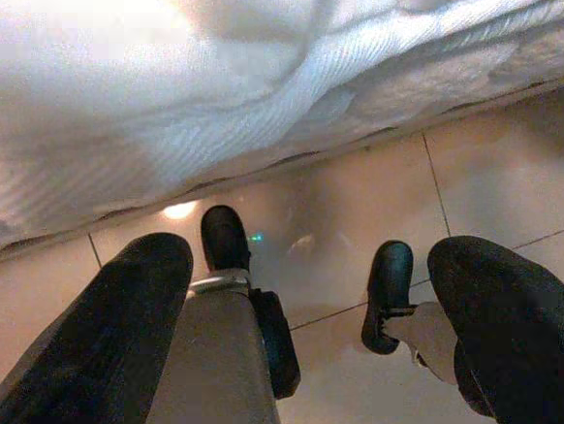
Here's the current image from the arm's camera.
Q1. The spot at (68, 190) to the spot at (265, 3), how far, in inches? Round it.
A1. Roughly 2in.

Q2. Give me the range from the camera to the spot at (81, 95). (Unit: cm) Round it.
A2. 7cm or so.

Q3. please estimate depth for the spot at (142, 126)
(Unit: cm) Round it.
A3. 8cm from the camera.

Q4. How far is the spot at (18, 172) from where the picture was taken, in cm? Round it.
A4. Depth: 8cm.

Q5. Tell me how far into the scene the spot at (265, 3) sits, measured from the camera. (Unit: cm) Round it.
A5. Roughly 7cm from the viewpoint.

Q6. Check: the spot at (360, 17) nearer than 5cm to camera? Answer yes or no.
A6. no

